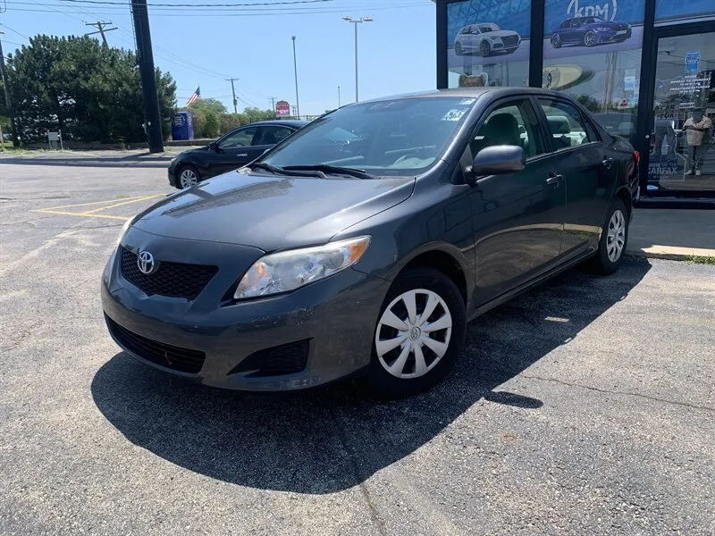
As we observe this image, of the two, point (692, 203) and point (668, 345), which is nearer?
point (668, 345)

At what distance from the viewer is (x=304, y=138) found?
4426 millimetres

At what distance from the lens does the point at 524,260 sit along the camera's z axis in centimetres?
394

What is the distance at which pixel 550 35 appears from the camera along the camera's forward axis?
9148 mm

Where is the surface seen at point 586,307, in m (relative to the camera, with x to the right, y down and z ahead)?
(1.78, 0.31, 4.57)

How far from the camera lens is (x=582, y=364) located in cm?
355

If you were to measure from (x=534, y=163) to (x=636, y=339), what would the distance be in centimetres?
136

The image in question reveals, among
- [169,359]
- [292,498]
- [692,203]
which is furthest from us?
[692,203]

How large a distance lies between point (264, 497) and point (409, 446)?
28.0 inches

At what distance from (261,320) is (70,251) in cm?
496

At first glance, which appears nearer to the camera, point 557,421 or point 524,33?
point 557,421

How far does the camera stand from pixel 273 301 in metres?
2.61

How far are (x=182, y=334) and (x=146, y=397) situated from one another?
744 mm

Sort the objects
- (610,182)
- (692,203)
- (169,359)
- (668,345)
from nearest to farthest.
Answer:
(169,359) → (668,345) → (610,182) → (692,203)

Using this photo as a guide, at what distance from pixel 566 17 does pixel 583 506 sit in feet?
27.9

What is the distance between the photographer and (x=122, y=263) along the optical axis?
3.25 meters

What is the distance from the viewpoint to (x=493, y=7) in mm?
9469

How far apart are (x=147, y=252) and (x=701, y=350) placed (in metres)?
3.36

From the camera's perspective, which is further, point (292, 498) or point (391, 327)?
point (391, 327)

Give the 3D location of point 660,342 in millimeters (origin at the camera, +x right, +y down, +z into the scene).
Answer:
(1980, 488, 3861)

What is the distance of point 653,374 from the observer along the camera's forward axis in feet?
11.2

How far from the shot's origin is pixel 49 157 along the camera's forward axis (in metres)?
29.5

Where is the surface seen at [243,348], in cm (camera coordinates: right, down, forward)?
(-51, 36, 263)
